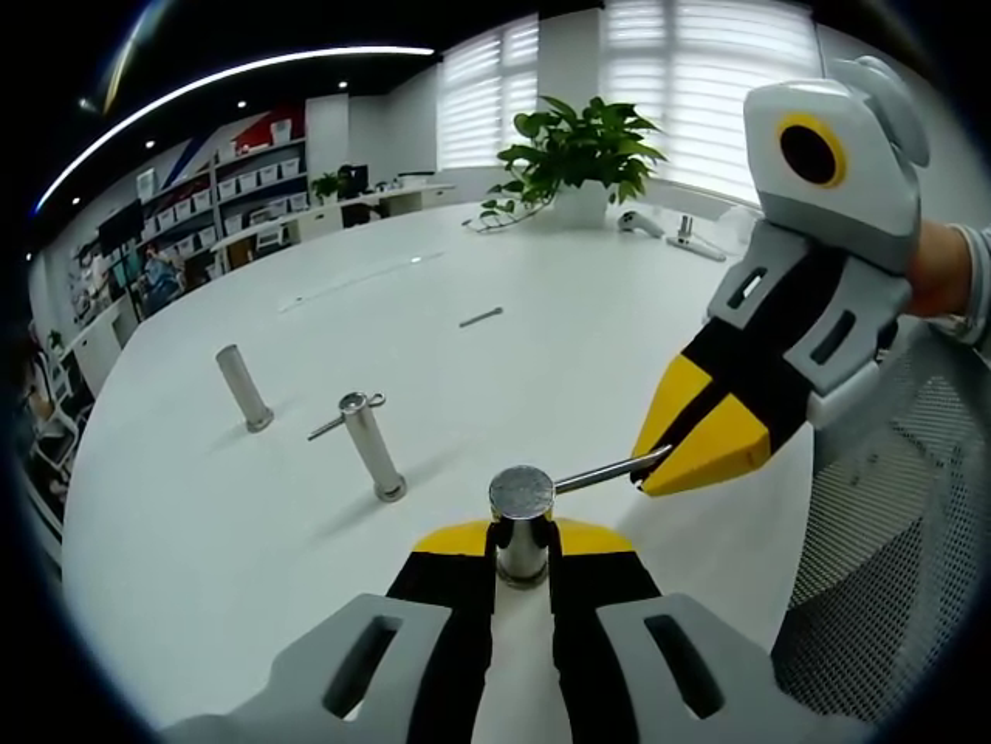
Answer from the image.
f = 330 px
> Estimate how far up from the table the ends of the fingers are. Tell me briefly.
The tips are 1.2 inches up.
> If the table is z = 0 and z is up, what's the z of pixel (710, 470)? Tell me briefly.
It's 2.7 inches up.
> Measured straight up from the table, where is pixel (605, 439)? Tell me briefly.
Its height is 0.0 inches.
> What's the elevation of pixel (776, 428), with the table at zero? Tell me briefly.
It's 3.5 inches up.
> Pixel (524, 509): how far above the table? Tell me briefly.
Its height is 2.5 inches.
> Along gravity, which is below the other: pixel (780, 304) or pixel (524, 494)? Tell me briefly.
It's pixel (524, 494).
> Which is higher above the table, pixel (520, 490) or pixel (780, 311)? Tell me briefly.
It's pixel (780, 311).
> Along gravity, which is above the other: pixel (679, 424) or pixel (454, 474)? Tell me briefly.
Pixel (679, 424) is higher.
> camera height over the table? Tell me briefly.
The camera is at 5.8 inches.
